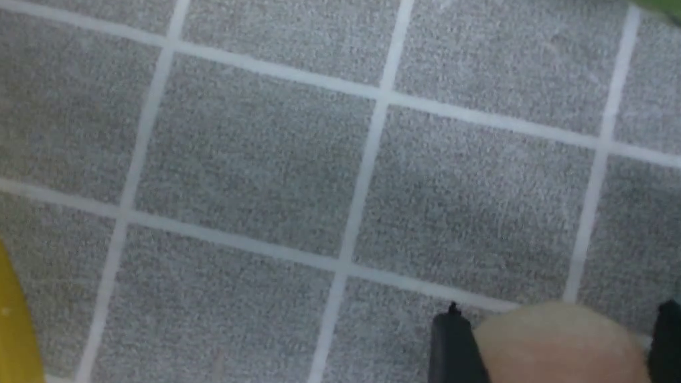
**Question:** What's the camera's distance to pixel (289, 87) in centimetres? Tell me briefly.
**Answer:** Pixel (289, 87) sits 13.7 centimetres from the camera.

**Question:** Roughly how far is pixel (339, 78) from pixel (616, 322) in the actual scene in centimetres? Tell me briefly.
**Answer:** Pixel (616, 322) lies at a distance from pixel (339, 78) of about 8.0 centimetres.

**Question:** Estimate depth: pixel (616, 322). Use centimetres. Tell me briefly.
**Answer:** The range from the camera to pixel (616, 322) is 13.2 centimetres.

